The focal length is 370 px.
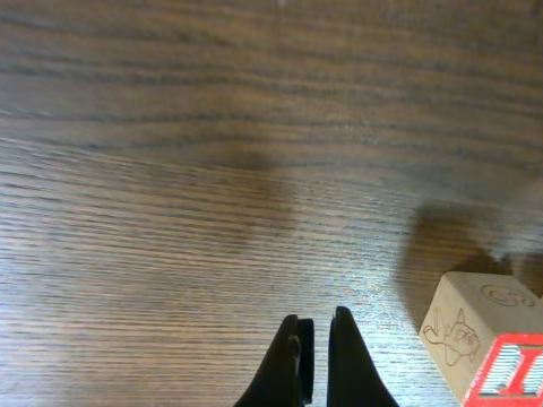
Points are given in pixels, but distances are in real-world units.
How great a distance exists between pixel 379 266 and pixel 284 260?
3.2 cm

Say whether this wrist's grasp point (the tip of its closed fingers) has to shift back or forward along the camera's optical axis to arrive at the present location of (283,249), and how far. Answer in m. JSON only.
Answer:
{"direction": "forward", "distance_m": 0.018}

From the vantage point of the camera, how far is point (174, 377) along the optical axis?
5.10 inches

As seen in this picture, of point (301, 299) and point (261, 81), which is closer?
point (261, 81)

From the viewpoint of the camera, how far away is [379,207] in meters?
0.110

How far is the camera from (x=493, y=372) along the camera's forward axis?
0.328ft

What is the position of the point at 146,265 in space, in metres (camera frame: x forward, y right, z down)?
(0.112, -0.036, 0.018)

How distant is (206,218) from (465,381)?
9.1 cm

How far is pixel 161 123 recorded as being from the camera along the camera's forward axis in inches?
3.78

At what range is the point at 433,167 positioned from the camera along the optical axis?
0.348 feet

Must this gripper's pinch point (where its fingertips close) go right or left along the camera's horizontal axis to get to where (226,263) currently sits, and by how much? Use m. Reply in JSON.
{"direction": "left", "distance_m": 0.022}

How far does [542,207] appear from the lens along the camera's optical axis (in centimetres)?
11.4

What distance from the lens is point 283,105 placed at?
9.6 cm

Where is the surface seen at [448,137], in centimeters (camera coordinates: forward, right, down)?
(10.3, 5.2, -1.9)

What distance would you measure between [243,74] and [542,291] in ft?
0.435

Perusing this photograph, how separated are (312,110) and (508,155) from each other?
2.49 inches

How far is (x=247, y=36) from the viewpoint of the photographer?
89 mm

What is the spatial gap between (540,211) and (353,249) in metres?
0.065

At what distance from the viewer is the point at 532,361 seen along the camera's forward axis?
99mm

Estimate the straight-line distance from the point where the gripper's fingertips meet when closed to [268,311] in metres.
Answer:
0.029

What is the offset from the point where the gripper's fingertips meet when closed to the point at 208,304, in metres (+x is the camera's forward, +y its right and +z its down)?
(0.024, -0.028, -0.002)

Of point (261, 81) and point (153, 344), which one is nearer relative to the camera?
point (261, 81)

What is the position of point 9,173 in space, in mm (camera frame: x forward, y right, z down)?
(99, -66, -8)

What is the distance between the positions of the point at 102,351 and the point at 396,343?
0.101 meters

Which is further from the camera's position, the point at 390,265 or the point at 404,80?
the point at 390,265
